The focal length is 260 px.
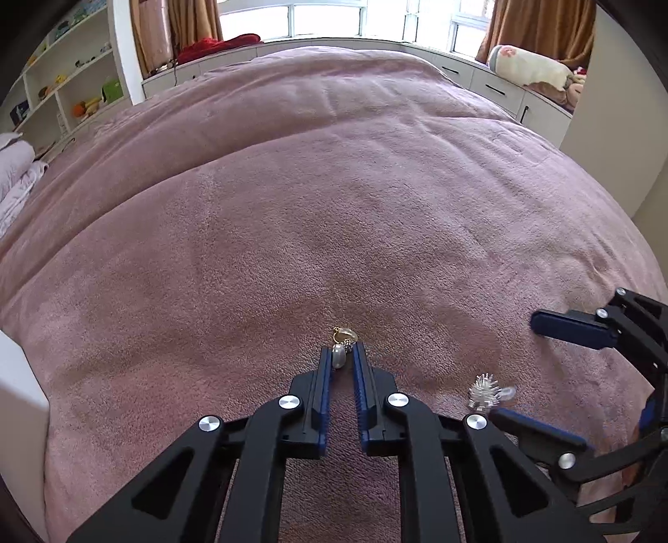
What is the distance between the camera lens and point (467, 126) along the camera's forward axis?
0.271 metres

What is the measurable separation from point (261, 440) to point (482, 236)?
18.1 cm

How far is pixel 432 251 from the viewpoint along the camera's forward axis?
153 mm

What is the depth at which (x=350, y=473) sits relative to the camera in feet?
0.294

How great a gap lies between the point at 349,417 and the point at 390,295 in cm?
6.7

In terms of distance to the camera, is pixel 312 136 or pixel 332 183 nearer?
pixel 332 183

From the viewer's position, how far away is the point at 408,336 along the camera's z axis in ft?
0.409

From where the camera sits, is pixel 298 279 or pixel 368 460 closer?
pixel 368 460

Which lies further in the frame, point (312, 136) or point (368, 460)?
point (312, 136)

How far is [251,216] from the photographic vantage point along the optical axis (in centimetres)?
16.8

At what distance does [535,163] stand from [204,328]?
398 mm

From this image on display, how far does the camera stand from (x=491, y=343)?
120mm

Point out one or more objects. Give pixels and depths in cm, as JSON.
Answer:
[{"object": "small beaded bead", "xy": [341, 349], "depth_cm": 11.9}, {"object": "pink plush bedspread", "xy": [334, 188], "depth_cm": 18.3}]

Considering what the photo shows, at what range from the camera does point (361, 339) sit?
0.124 meters

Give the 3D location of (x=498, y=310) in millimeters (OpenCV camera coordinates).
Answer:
(96, 14, 130)

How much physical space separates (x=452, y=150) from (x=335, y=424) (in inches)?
10.80

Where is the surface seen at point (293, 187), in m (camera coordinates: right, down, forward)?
(-0.033, -0.077, 0.185)

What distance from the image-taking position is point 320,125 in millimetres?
253
